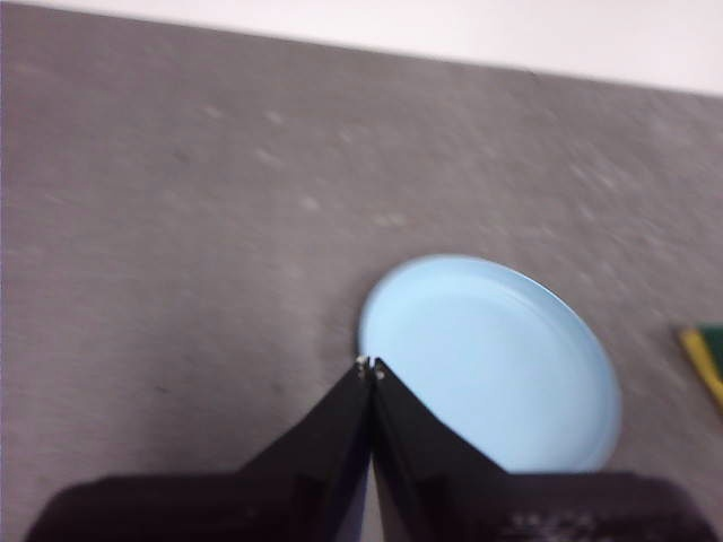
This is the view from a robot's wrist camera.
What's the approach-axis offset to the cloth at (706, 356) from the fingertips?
27.9 centimetres

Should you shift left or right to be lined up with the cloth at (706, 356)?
right

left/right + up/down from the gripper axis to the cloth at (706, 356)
right: 29.2 centimetres; down: 15.4 centimetres

